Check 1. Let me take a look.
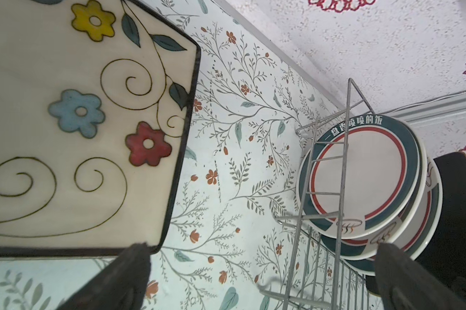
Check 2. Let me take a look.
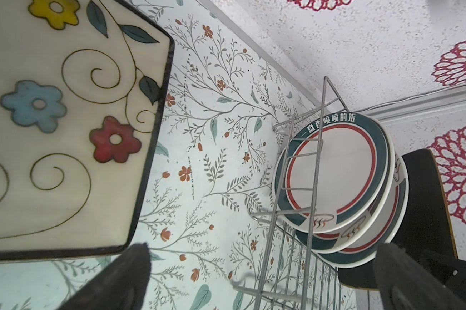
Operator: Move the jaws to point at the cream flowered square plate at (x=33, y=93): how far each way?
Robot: left by 16.7 cm; up by 2.4 cm
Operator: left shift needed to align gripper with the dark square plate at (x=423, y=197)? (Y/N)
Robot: N
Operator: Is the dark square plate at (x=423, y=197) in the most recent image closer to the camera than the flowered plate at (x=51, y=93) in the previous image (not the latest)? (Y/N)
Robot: N
